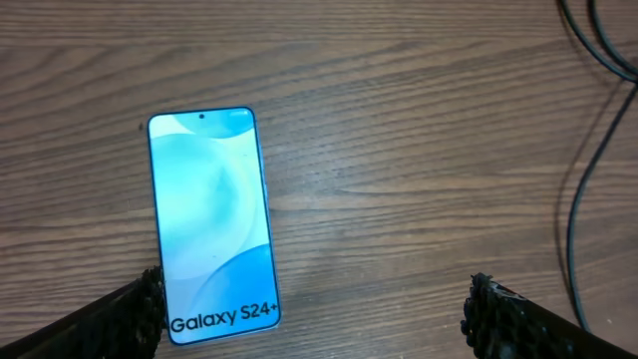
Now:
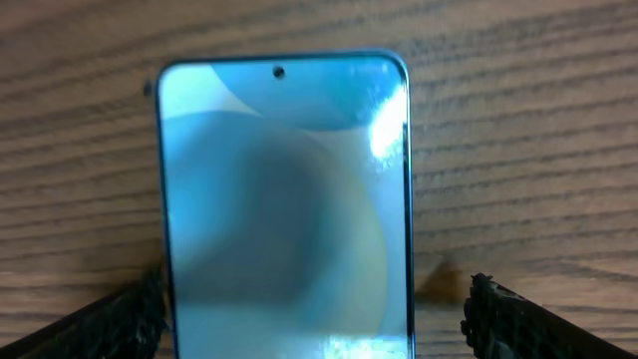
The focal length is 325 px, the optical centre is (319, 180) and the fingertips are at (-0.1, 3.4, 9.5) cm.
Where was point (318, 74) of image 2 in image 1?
[218, 116]
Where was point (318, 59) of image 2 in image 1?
[218, 110]
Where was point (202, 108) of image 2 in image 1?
[169, 132]
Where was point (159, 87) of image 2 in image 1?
[149, 125]
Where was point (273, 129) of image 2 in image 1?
[201, 139]
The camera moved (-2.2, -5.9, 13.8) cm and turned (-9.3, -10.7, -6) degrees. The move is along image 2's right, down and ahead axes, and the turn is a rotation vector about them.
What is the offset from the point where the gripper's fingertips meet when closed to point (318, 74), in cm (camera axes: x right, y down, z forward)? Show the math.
Same point in image 1: (218, 116)
Lens distortion: small
With the camera's turn undone = (218, 116) rotated by (9.3, 10.7, 6) degrees = (288, 55)
Shift in x = 288 - 318 = -30 px
Pixels from centre = 288 - 319 = -31 px
Depth = (focal length * move right - pixels from centre * move ahead) / shift = (325 * (-2.2) - (-31) * 13.8) / (-30) = (-715 - (-427.8)) / (-30) = -287.2 / (-30) = 9.6 cm
Right of the camera = (x - centre x) * depth / focal length = (318 - 319) * 9.6 / 325 = 0.0 cm
Down from the camera = (y - centre y) * depth / focal length = (74 - 180) * 9.6 / 325 = -3.1 cm
From the fingertips = (right, down, depth) - fingertips = (0.0, -3.1, 9.6) - (-0.1, 3.4, 9.5) = (0.1, -6.5, 0.1) cm
If I closed now, would that point be between the fingertips? no
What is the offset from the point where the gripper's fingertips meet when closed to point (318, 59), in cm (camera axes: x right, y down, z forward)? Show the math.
Same point in image 1: (218, 110)
Lens distortion: small
With the camera's turn undone = (218, 110) rotated by (9.3, 10.7, 6) degrees = (289, 49)
Shift in x = 289 - 318 = -29 px
Pixels from centre = 289 - 319 = -30 px
Depth = (focal length * move right - pixels from centre * move ahead) / shift = (325 * (-2.2) - (-30) * 13.8) / (-29) = (-715 - (-414)) / (-29) = -301 / (-29) = 10.4 cm
Right of the camera = (x - centre x) * depth / focal length = (318 - 319) * 10.4 / 325 = 0.0 cm
Down from the camera = (y - centre y) * depth / focal length = (59 - 180) * 10.4 / 325 = -3.9 cm
From the fingertips = (right, down, depth) - fingertips = (0.0, -3.9, 10.4) - (-0.1, 3.4, 9.5) = (0.1, -7.3, 0.9) cm
If I closed now, would that point be between the fingertips? no
